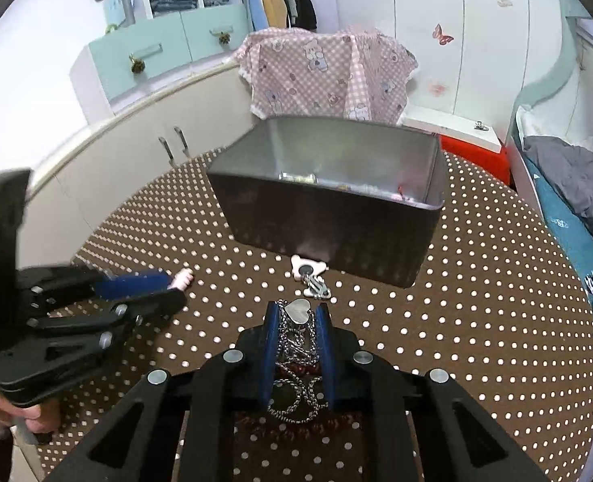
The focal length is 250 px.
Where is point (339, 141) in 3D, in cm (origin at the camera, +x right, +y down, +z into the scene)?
(3.5, -8.2, 19.4)

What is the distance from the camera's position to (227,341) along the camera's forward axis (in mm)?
141

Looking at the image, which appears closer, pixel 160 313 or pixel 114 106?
pixel 160 313

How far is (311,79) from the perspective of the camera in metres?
0.794

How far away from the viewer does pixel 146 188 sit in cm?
28.4

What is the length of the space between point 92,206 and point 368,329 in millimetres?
751

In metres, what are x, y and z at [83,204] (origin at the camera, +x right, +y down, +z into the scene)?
(-0.589, -0.107, 0.502)

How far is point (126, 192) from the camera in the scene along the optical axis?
24.68 inches

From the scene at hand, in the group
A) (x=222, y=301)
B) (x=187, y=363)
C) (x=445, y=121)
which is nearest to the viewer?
(x=187, y=363)

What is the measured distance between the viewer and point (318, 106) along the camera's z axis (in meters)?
0.857

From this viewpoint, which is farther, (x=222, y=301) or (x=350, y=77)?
(x=350, y=77)

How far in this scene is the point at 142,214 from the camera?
24.6cm

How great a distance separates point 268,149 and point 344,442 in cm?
22.3

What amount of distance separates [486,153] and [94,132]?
5.130 feet

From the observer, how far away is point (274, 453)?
93mm

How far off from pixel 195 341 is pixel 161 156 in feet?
2.464

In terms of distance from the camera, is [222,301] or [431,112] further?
[431,112]

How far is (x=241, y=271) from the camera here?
0.578 ft

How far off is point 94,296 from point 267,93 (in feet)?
3.395

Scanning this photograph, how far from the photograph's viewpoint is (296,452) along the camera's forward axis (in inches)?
3.65

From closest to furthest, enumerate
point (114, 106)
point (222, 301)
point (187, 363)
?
point (187, 363), point (222, 301), point (114, 106)

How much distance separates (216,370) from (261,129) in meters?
0.186

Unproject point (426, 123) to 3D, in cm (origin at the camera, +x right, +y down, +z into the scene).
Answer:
(66.6, -60.7, 105.4)
